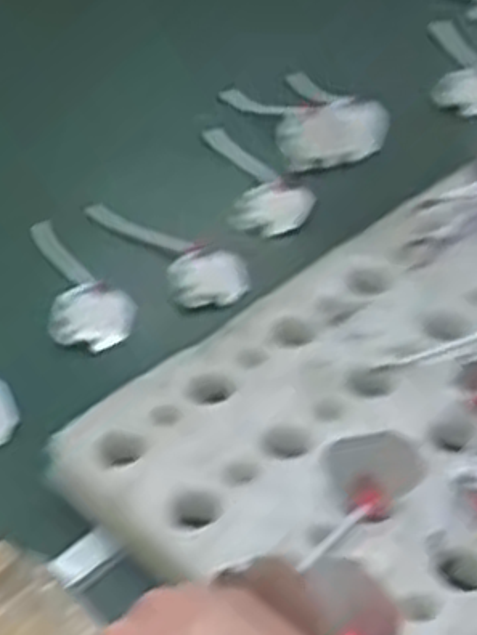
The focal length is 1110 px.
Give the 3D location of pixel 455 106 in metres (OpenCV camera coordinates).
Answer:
(0.175, -0.168, 0.963)

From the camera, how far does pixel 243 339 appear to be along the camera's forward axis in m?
0.687

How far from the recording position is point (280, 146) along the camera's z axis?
910 millimetres

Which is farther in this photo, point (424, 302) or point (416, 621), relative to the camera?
point (424, 302)

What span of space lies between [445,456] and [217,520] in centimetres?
12.9

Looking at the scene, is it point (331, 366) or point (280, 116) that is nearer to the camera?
point (331, 366)

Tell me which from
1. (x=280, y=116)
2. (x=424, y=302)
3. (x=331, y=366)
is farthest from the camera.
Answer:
(x=280, y=116)

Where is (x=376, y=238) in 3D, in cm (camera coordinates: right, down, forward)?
(8.9, -4.9, 74.7)

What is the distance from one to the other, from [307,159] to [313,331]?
0.243 meters

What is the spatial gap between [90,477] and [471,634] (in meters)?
0.217

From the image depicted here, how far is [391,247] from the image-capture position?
733 mm

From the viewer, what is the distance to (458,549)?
56.5 centimetres

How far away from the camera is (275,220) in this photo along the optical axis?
0.831 metres

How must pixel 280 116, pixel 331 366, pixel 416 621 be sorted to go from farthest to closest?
pixel 280 116 > pixel 331 366 > pixel 416 621

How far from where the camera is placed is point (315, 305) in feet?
2.298

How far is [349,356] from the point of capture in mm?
668

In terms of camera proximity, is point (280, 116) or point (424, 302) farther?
point (280, 116)

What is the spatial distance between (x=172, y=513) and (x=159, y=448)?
0.045 m

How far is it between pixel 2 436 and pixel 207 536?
169mm

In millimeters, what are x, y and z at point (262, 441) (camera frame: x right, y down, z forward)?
(13, 69, 616)

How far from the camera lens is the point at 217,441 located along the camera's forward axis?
0.611 meters

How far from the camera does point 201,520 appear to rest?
58.3 cm

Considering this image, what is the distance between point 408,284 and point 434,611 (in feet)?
0.837
